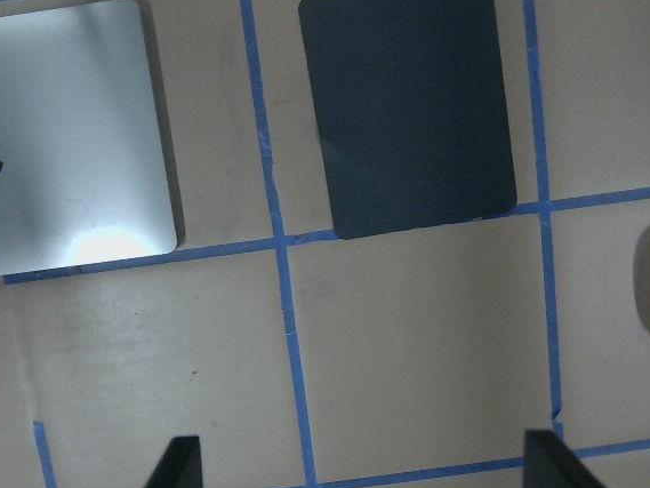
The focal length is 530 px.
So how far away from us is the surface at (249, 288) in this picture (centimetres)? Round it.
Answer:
Its depth is about 48 cm.
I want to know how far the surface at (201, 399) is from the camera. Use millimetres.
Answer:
The depth is 489 mm.
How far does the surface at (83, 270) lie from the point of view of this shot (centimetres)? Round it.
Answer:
47 cm.
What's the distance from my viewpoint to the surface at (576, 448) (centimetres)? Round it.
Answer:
It's 50 cm away.
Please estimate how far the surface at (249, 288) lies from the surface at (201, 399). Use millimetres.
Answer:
Best guess: 115 mm.
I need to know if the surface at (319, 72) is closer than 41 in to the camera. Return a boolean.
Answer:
true
